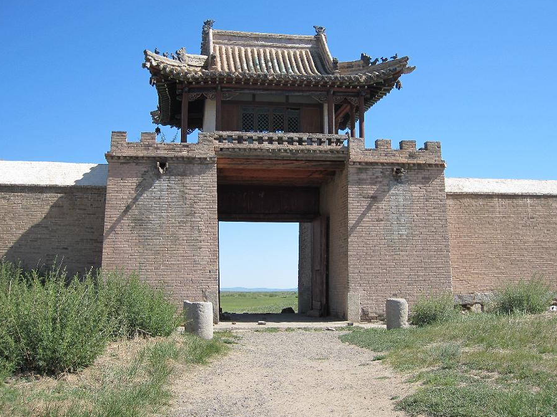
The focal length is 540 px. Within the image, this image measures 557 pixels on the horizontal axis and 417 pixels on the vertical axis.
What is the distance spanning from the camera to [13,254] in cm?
1517

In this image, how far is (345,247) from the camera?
1517cm

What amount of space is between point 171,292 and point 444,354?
25.7 feet

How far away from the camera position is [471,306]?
1564cm

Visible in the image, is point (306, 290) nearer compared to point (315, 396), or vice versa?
point (315, 396)

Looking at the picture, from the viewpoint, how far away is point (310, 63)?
1785 centimetres

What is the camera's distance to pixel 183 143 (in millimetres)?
14824

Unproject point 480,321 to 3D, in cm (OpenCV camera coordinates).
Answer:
(396, 221, 1061)

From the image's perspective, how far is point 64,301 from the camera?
737 centimetres

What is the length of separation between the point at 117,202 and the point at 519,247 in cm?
1202

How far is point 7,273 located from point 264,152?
24.4 feet

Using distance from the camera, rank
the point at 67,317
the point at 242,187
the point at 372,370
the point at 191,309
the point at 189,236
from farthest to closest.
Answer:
the point at 242,187 → the point at 189,236 → the point at 191,309 → the point at 372,370 → the point at 67,317

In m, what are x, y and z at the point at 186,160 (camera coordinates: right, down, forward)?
(-2.54, -1.32, 14.82)

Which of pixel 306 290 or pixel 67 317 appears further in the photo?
pixel 306 290

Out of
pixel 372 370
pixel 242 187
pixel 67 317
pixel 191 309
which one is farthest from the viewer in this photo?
pixel 242 187

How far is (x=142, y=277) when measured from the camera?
46.5 feet

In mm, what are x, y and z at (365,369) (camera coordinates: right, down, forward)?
(1383, 2549, 8559)

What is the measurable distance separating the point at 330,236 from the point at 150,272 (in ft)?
19.4

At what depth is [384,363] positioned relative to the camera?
8803 millimetres

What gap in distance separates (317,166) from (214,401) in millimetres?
9996

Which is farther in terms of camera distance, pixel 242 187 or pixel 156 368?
pixel 242 187

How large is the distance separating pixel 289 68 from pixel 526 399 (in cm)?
1371

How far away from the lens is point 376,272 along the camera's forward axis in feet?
48.8
